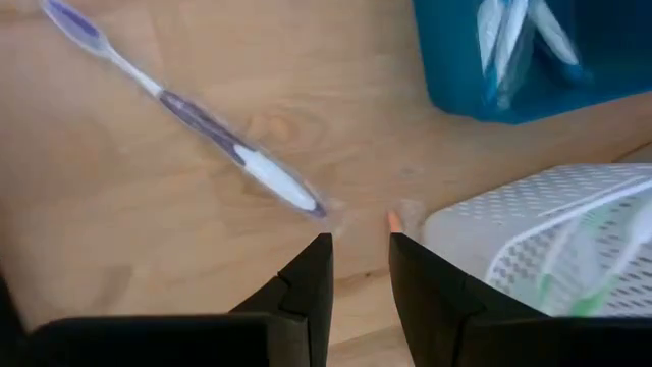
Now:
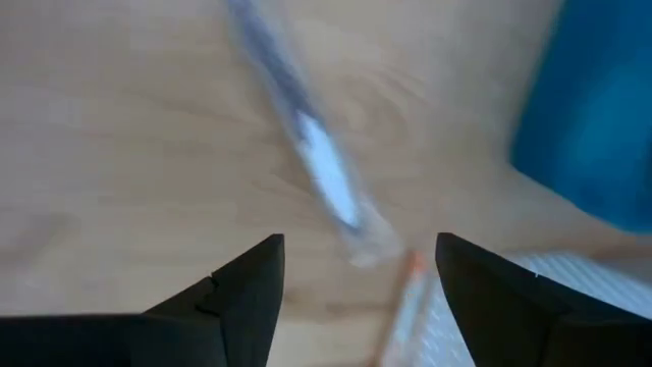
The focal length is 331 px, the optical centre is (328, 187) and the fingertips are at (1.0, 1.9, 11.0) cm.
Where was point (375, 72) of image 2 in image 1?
[282, 96]
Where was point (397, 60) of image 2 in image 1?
[296, 80]
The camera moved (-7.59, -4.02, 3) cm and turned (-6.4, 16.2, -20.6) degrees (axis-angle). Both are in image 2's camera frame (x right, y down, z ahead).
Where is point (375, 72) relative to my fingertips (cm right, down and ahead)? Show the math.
Match in image 1: (282, 96)
Lens distortion: small
Corrected for the turn = (282, 96) rotated by (6.4, -16.2, 20.6) degrees = (226, 18)
Disparity in x = 226 − 375 = -149 px
Pixels from centre = 226 − 328 = -102 px
Depth = (focal length × move right − pixels from centre × move ahead) / disparity = (331 × (-7.59) − (-102) × 3) / (-149) = (-2512.29 − (-306)) / (-149) = -2206.29 / (-149) = 14.8 cm
Right of the camera = (x − centre x) × depth / focal length = (375 − 328) × 14.8 / 331 = 2.1 cm
Down from the camera = (y − centre y) × depth / focal length = (72 − 187) × 14.8 / 331 = -5.1 cm
From the fingertips = (right, down, depth) − fingertips = (2.1, -5.1, 14.8) − (1.0, 1.9, 11.0) = (1.1, -7.0, 3.8) cm
Between the fingers? no
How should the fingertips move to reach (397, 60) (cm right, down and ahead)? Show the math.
Match in image 1: (296, 80)
Lens distortion: small
Corrected for the turn = (296, 80) rotated by (6.4, -16.2, 20.6) degrees = (247, 8)
Disparity in x = 247 − 397 = -150 px
Pixels from centre = 247 − 328 = -81 px
Depth = (focal length × move right − pixels from centre × move ahead) / disparity = (331 × (-7.59) − (-81) × 3) / (-150) = (-2512.29 − (-243)) / (-150) = -2269.29 / (-150) = 15.1 cm
Right of the camera = (x − centre x) × depth / focal length = (397 − 328) × 15.1 / 331 = 3.1 cm
Down from the camera = (y − centre y) × depth / focal length = (60 − 187) × 15.1 / 331 = -5.8 cm
From the fingertips = (right, down, depth) − fingertips = (3.1, -5.8, 15.1) − (1.0, 1.9, 11.0) = (2.1, -7.7, 4.1) cm
Between the fingers? no
